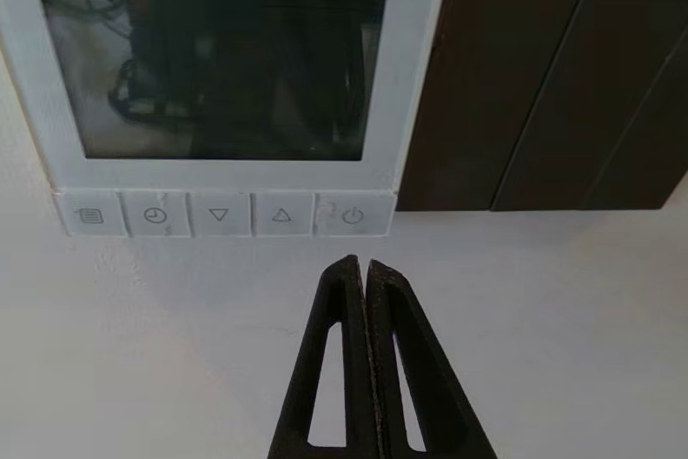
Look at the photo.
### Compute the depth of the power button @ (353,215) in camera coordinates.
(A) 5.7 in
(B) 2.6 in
A

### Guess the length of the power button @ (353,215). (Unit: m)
0.020 m

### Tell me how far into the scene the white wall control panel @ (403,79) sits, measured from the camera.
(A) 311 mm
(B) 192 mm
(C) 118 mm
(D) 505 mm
C

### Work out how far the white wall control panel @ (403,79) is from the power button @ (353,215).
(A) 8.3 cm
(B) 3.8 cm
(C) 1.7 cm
B

